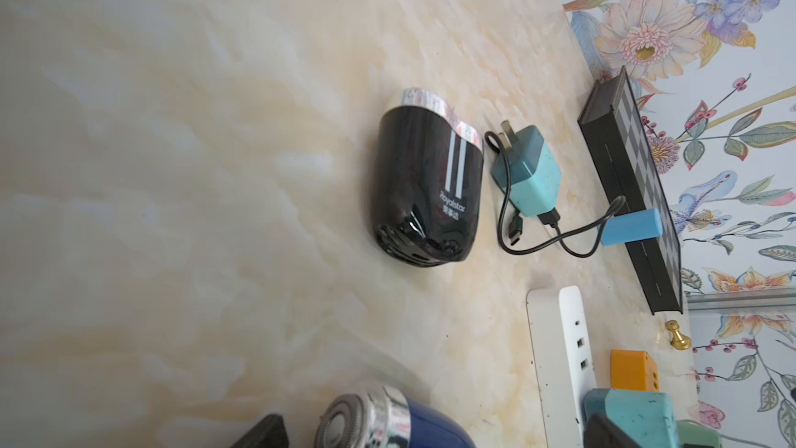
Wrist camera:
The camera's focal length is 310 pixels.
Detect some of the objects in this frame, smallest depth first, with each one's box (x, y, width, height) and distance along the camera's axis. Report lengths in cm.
- black electric shaver: [371, 88, 112, 179]; 12.4 cm
- teal power adapter: [492, 120, 70, 105]; 20.3 cm
- black usb cable: [485, 131, 141, 127]; 22.6 cm
- orange power adapter: [611, 350, 49, 42]; 30.7 cm
- black checkered box: [579, 68, 103, 245]; 35.9 cm
- gold chess piece: [665, 320, 27, 31]; 53.8 cm

